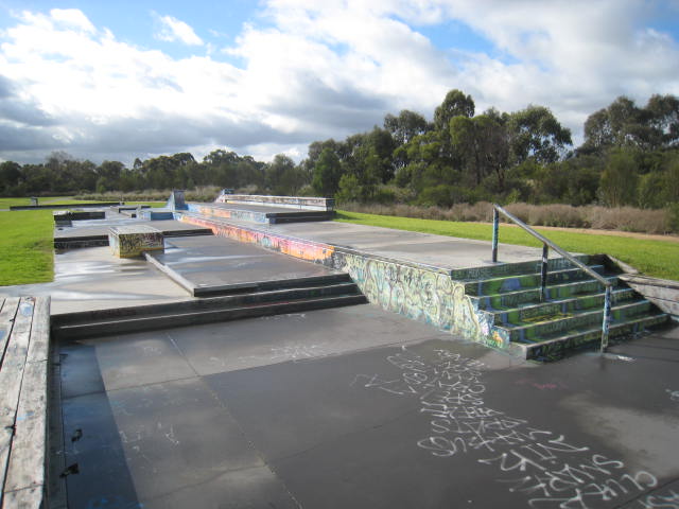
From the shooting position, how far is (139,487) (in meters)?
3.03

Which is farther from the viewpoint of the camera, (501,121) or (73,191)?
(73,191)

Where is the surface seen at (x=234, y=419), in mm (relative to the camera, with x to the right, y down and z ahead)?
(-882, 1392, 3928)

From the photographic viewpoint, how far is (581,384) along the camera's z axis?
465cm

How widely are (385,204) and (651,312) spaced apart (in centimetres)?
1936

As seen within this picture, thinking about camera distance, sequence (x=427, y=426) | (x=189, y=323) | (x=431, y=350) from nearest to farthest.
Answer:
(x=427, y=426) → (x=431, y=350) → (x=189, y=323)

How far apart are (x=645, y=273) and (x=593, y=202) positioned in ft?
52.3

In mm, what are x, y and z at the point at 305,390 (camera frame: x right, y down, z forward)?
(-333, 1318, 4500)

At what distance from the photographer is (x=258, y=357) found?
5406mm

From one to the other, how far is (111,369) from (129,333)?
130 centimetres

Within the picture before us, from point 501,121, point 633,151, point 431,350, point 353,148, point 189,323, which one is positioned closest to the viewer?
point 431,350

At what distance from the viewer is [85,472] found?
319 cm

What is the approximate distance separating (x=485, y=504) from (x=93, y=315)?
217 inches

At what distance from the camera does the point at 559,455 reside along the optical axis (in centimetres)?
337

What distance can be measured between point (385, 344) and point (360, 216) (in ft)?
41.2

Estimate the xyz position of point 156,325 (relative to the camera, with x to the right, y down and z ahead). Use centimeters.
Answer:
(-254, 98, 646)

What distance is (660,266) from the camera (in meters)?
7.65

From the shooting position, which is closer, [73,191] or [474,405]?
[474,405]

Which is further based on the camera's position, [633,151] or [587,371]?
[633,151]

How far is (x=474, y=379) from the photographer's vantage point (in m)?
4.75

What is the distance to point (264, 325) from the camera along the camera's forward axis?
6.72 metres

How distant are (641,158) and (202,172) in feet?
168

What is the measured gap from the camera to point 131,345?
228 inches
